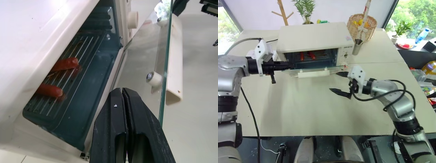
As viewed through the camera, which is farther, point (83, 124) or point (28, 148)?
point (83, 124)

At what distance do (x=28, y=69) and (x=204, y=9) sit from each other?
274 millimetres

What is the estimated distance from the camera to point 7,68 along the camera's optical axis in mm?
87

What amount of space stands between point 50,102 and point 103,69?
13.2cm

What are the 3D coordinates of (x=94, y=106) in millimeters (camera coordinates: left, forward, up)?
(26, 246, -44)

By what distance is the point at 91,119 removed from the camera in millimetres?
230

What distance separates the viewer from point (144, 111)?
0.070 metres

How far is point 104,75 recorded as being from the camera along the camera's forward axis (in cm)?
28.6

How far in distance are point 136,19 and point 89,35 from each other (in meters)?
0.107

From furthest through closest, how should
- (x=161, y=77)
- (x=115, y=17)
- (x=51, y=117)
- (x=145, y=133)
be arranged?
(x=115, y=17), (x=51, y=117), (x=161, y=77), (x=145, y=133)

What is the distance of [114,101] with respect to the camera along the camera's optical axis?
7.6cm

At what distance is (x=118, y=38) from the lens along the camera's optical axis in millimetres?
300

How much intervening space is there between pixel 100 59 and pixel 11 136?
0.258 meters

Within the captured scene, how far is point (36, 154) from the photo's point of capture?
0.367ft

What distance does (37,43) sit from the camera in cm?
9.8

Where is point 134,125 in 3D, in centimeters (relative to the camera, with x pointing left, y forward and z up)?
(-1.2, 6.2, -2.0)

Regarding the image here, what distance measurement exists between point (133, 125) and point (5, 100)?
6.9cm

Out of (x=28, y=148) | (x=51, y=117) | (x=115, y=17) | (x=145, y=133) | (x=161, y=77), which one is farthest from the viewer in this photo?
(x=115, y=17)

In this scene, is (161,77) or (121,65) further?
(121,65)

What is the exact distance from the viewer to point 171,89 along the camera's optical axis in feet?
0.368

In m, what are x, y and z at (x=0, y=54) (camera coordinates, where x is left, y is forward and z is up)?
(0.079, 0.097, 0.021)

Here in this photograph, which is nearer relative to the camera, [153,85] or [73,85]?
[153,85]
